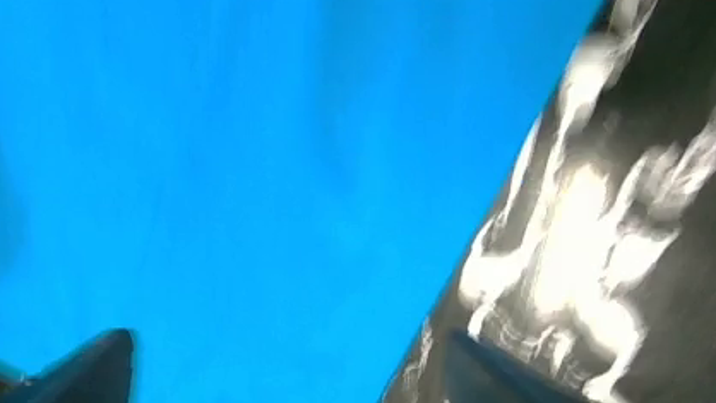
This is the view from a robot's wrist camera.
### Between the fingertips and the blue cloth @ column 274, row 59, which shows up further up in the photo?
the blue cloth @ column 274, row 59

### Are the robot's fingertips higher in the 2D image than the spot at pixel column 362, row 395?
yes

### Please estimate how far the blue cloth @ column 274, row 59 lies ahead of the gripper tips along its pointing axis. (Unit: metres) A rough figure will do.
0.13 m

